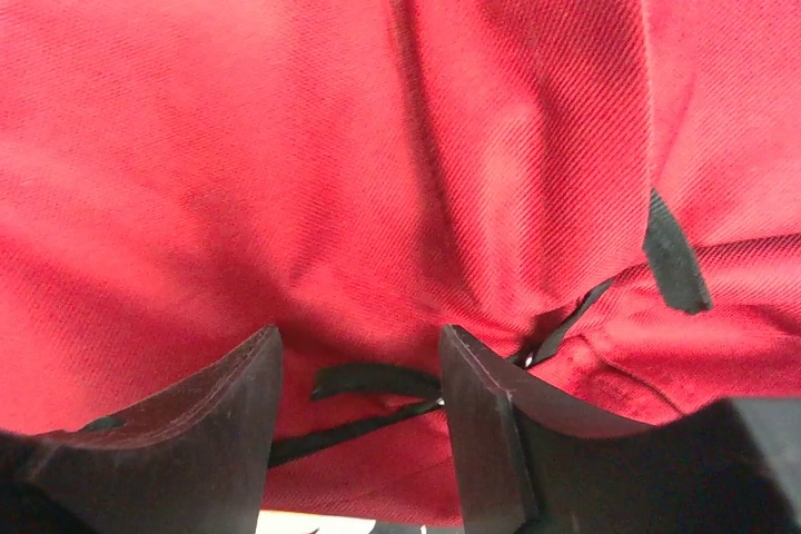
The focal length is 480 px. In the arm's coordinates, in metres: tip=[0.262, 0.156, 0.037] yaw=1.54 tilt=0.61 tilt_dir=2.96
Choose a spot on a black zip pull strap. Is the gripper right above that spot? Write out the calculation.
Black zip pull strap: at (374, 381)
Going straight down, the gripper lands at: (361, 333)
Error right in the picture ≈ 0.003 m
Error up in the picture ≈ -0.016 m
Picture right, in the arm's axes = (cos(yaw), sin(yaw)) = (cos(1.54), sin(1.54)) = (0.031, 1.000)
Picture up, in the arm's axes = (-sin(yaw), cos(yaw)) = (-1.000, 0.031)
Move = error right × picture right + error up × picture up = 0.003 × (0.031, 1.000) + (-0.016) × (-1.000, 0.031) = (0.016, 0.003) m
New position = tip + move = (0.262, 0.156) + (0.016, 0.003) = (0.278, 0.159) m
Length of the move = √(0.016² + 0.003²) = 0.016 m
Lined up (within 0.02 m)? 0.016 < 0.02, so yes
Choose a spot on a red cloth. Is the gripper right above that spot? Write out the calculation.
Red cloth: at (229, 200)
Going straight down, the gripper lands at: (361, 333)
Error right in the picture ≈ -0.036 m
Error up in the picture ≈ 0.042 m
Picture right, in the arm's axes = (cos(yaw), sin(yaw)) = (cos(1.54), sin(1.54)) = (0.031, 1.000)
Picture up, in the arm's axes = (-sin(yaw), cos(yaw)) = (-1.000, 0.031)
Move = error right × picture right + error up × picture up = -0.036 × (0.031, 1.000) + 0.042 × (-1.000, 0.031) = (-0.043, -0.035) m
New position = tip + move = (0.262, 0.156) + (-0.043, -0.035) = (0.219, 0.121) m
Length of the move = √((-0.043)² + (-0.035)²) = 0.055 m
Lined up (within 0.02 m)? 0.055 ≥ 0.02, so no
